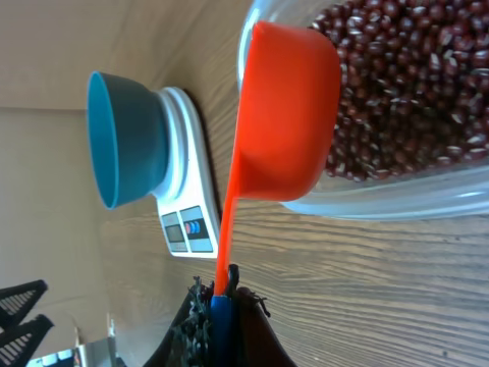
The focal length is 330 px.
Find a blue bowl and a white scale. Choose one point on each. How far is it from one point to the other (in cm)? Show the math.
Blue bowl: at (127, 134), depth ≈ 34.0 cm
White scale: at (188, 214), depth ≈ 40.4 cm
Gap in the image plane ≈ 10.5 cm
Depth gap = 40.4 - 34.0 = 6.4 cm
Total distance = √(gap in the image plane² + depth gap²) = √(10.5² + 6.4²) = 12.3 cm
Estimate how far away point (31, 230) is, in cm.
100.7
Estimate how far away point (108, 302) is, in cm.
110.4
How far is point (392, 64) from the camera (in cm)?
15.4
